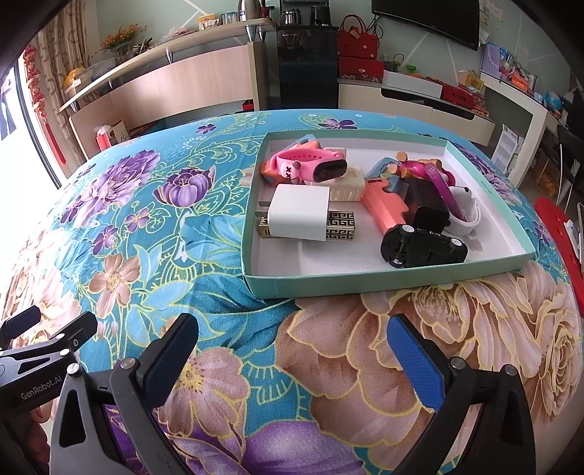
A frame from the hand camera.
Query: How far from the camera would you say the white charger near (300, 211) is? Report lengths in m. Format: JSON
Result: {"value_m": 0.155}
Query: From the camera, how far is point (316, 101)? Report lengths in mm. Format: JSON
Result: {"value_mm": 1080}
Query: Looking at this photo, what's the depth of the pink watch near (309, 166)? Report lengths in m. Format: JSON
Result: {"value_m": 0.164}
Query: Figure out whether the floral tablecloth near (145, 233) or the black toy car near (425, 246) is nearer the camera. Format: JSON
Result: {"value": "black toy car"}
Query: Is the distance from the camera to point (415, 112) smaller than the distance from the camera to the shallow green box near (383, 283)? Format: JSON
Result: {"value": false}
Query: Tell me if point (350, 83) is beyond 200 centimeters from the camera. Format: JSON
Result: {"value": false}
